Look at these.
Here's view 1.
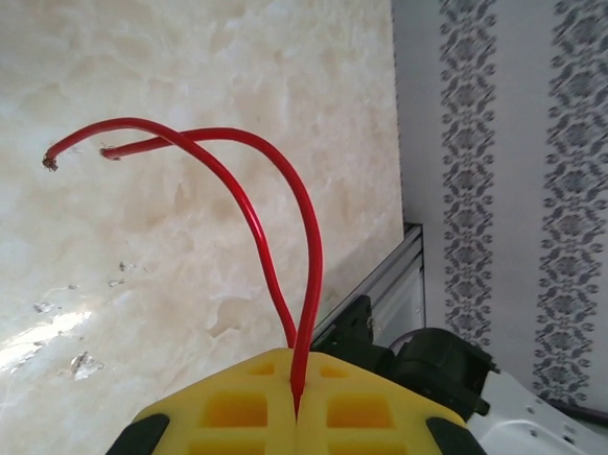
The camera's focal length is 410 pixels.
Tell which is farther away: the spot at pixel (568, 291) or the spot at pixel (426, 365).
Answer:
the spot at pixel (568, 291)
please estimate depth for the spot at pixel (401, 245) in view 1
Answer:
about 59.9 cm
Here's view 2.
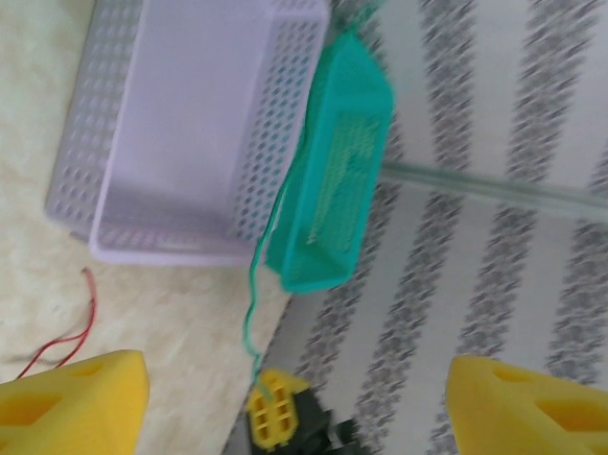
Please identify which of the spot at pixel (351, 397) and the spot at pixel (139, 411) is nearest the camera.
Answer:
the spot at pixel (139, 411)
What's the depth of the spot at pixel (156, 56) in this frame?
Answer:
about 40.2 cm
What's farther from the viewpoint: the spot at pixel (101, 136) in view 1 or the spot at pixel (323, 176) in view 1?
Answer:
the spot at pixel (323, 176) in view 1
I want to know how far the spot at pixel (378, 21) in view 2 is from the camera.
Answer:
about 59.8 cm
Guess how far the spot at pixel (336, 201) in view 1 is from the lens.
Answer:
about 42.8 cm
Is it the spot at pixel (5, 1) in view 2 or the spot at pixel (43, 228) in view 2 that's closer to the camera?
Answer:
the spot at pixel (5, 1) in view 2
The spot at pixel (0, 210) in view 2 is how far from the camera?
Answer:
about 31.3 cm
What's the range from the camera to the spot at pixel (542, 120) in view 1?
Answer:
about 52.6 cm
